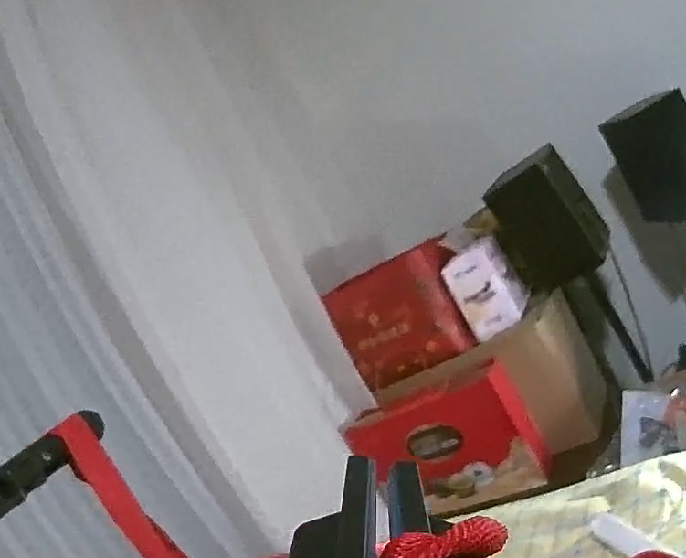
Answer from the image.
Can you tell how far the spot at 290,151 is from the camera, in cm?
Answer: Looks like 138.5 centimeters.
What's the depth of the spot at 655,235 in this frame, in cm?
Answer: The camera is 111.0 centimeters from the spot at 655,235.
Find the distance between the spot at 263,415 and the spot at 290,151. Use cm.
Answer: ~70.2 centimeters
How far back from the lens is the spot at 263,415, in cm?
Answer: Maybe 95.7 centimeters.
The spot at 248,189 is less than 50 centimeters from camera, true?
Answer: no
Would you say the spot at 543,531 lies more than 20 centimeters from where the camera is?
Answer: yes
